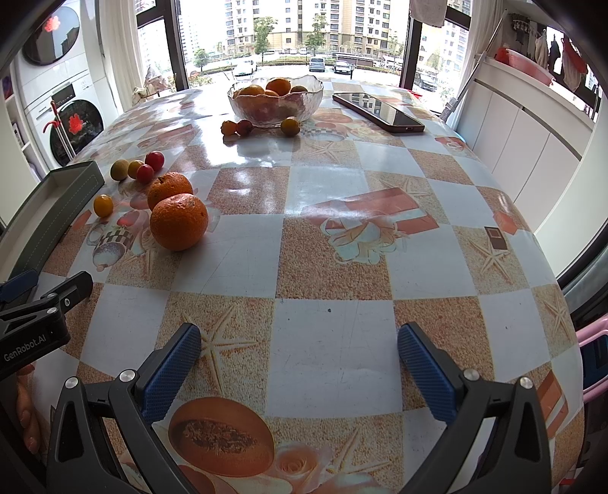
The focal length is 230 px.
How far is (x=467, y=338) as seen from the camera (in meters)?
0.10

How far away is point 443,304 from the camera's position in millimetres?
119

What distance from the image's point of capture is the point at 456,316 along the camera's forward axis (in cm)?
11.4

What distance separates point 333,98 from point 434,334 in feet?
1.26

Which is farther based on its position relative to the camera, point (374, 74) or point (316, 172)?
point (374, 74)

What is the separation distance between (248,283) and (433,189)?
0.588 feet

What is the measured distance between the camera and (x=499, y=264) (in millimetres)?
133

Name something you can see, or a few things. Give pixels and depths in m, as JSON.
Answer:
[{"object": "phone", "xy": [378, 112], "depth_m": 0.274}]

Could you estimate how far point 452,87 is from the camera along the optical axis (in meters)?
1.11

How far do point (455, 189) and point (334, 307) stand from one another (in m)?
0.18

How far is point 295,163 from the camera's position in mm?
201

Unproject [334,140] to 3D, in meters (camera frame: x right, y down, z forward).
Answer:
(0.040, -0.131, 0.230)

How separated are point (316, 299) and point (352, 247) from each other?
0.04m

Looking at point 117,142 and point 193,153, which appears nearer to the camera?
point 193,153

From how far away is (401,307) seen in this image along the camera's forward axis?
12.0 centimetres

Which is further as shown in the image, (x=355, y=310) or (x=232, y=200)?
(x=232, y=200)

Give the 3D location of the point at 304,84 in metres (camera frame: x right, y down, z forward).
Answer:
(0.009, -0.248, 0.263)

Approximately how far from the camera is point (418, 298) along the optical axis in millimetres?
122
